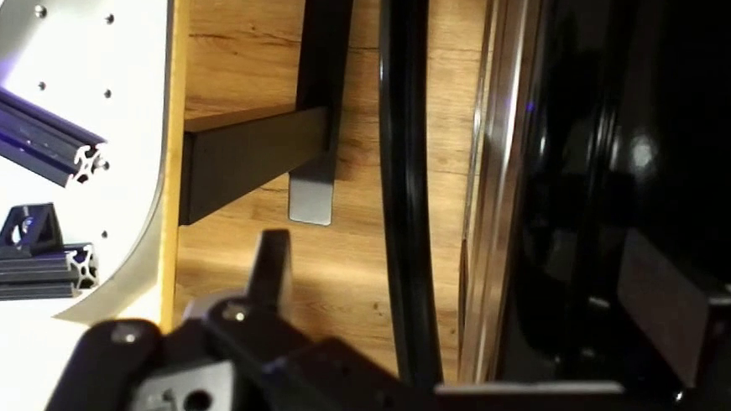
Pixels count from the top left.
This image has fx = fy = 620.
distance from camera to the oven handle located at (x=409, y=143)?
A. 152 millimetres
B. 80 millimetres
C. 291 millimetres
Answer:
C
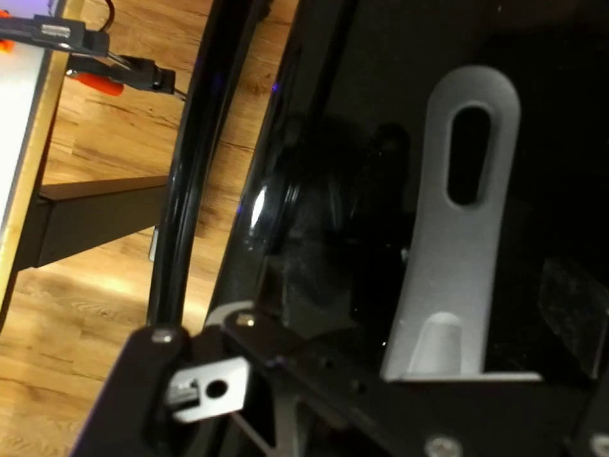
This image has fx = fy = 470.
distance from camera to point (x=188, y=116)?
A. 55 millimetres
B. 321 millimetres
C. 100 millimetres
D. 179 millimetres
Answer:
B
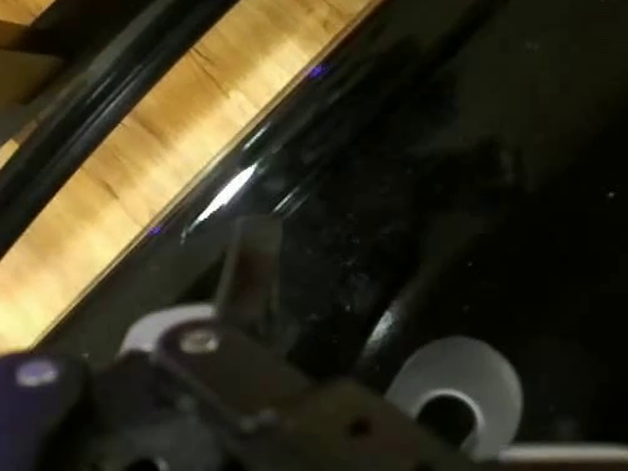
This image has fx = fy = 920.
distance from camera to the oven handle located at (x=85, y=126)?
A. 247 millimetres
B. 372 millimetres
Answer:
B
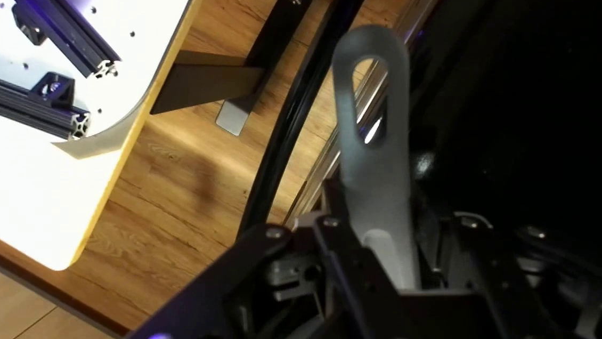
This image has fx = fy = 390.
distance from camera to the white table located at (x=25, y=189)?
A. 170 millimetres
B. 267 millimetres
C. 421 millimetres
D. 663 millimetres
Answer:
C
